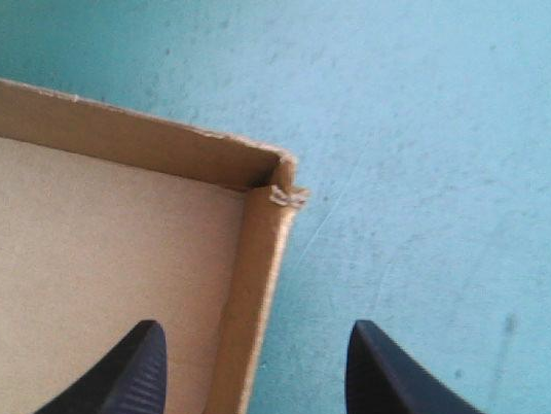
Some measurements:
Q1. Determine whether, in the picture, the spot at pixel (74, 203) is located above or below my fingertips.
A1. above

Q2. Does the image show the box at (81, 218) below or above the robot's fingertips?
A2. above

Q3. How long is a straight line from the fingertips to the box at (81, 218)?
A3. 17 cm

